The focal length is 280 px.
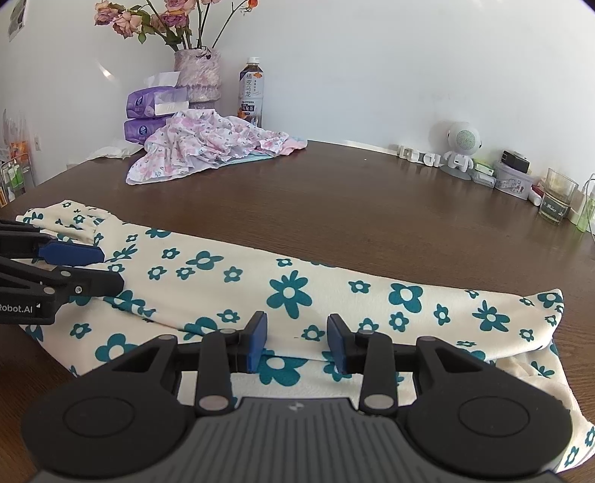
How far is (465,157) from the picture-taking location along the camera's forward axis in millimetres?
562

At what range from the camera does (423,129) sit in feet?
2.019

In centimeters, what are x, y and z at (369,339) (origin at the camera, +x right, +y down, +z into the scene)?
(2.5, 3.4, 9.1)

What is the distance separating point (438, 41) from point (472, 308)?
2.143ft

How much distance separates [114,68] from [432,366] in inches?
46.94

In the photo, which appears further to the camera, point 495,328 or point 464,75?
point 464,75

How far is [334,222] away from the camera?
1.020ft

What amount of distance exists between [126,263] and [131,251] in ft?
0.067

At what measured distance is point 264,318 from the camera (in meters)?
0.149

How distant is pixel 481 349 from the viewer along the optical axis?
0.142 meters

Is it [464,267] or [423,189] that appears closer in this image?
[464,267]

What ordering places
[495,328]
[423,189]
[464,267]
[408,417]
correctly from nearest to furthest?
[408,417]
[495,328]
[464,267]
[423,189]

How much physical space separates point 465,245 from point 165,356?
327 mm

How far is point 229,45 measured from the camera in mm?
627

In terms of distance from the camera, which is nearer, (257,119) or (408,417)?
(408,417)

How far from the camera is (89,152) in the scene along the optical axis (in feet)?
3.121

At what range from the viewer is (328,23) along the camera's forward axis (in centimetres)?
54.3

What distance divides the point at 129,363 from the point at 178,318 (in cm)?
9.1

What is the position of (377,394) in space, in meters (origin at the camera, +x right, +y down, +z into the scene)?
(0.019, 0.036, 0.059)

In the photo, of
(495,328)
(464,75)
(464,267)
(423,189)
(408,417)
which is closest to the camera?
(408,417)

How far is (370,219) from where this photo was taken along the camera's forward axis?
0.326m

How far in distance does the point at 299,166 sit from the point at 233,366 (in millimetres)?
427

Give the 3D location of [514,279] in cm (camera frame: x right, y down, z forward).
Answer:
(23.9, 4.0, 24.1)
